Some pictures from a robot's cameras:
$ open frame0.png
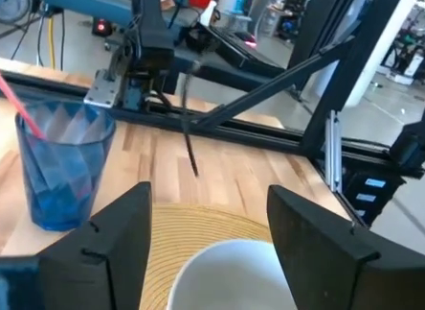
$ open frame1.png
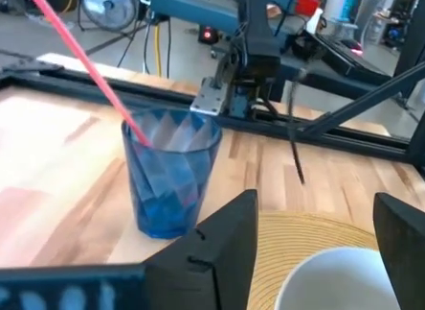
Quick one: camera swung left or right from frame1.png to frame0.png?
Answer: right
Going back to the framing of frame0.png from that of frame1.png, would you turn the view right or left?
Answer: right
